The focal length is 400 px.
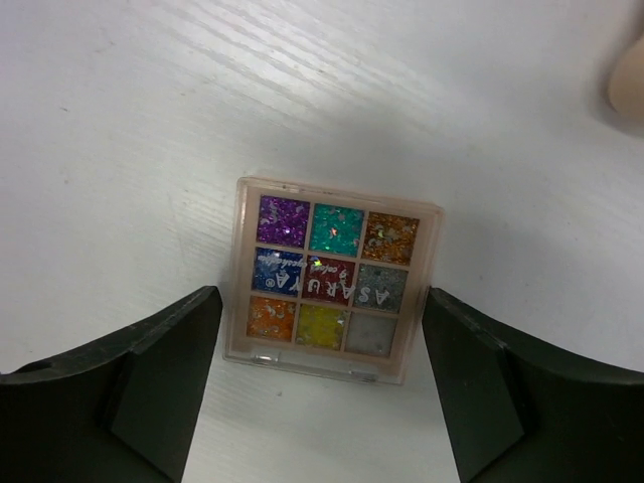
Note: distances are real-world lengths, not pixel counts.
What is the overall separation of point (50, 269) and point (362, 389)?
0.135 metres

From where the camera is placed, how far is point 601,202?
135mm

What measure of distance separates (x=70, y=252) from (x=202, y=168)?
6.5 centimetres

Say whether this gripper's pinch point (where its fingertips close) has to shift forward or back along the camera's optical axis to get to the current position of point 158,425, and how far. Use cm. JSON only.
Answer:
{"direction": "back", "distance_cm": 5.2}

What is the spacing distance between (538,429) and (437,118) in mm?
97

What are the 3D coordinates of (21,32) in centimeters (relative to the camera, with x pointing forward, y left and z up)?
(13.4, 10.2, 7.1)

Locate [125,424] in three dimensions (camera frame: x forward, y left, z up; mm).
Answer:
(81, 40, -38)

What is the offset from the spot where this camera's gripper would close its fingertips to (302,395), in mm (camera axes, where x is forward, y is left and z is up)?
(16, 7, -44)

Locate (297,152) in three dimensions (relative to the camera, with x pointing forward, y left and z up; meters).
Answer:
(0.138, 0.007, 0.030)

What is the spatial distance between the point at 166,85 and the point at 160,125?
1.4cm

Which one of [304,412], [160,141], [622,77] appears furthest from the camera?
[304,412]

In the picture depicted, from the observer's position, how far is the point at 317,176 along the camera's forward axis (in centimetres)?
14.0

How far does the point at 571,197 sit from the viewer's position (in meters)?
0.135

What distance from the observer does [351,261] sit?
14.4 cm

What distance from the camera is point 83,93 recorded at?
0.138 metres

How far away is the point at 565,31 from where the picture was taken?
122 mm

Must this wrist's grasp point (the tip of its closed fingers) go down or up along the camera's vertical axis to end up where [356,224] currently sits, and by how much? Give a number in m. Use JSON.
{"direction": "up", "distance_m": 0.026}

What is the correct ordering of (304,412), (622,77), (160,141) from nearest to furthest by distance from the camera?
(622,77) < (160,141) < (304,412)

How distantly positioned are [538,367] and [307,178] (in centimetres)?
9.3

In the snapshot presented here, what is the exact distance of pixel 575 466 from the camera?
6.2cm

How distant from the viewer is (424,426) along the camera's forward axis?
6.47 inches

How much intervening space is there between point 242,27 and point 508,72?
0.088 metres

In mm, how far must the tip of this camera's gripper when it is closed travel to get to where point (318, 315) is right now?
8

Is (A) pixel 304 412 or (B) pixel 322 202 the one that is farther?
(A) pixel 304 412

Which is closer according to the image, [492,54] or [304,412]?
[492,54]

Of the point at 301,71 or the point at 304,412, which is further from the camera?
the point at 304,412

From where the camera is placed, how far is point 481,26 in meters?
0.124
